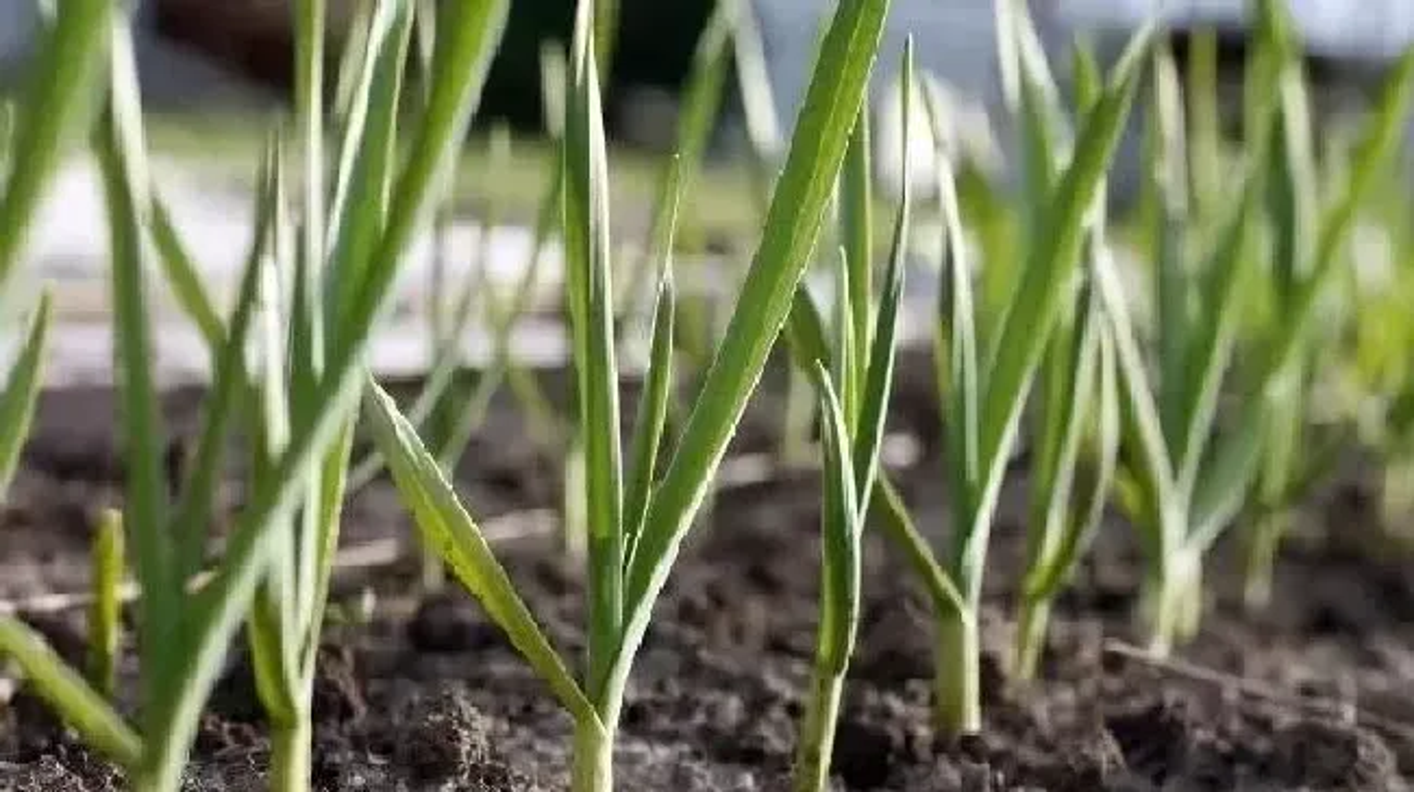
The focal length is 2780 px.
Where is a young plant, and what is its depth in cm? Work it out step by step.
Position in the image: (1008, 368)
Edges: (943, 727), (1145, 35)
Apparent size = √((1145 - 943)² + (727 - 35)²) = 721 px
Actual size ≈ 19.4 cm
Distance from the camera = focal length × actual size / apparent size = 2780 × 19.4 / 721 = 74.8 cm
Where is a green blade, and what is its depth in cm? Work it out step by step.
Position in the image: (140, 366)
Edges: (114, 27), (146, 712)
Apparent size = √((146 - 114)² + (712 - 27)²) = 686 px
Actual size ≈ 14.0 cm
Distance from the camera = focal length × actual size / apparent size = 2780 × 14.0 / 686 = 56.7 cm
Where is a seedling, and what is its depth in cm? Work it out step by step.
Position in the image: (105, 603)
Edges: (103, 695), (109, 510)
Apparent size = √((109 - 103)² + (695 - 510)²) = 185 px
Actual size ≈ 5.0 cm
Distance from the camera = focal length × actual size / apparent size = 2780 × 5.0 / 185 = 75.1 cm
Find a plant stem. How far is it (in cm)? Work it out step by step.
Position in the image: (958, 673)
Edges: (958, 610), (958, 736)
Apparent size = 736 - 610 = 126 px
Actual size ≈ 3.5 cm
Distance from the camera = focal length × actual size / apparent size = 2780 × 3.5 / 126 = 77.2 cm
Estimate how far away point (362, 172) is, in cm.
61.6
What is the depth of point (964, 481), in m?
0.74
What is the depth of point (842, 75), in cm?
62.9
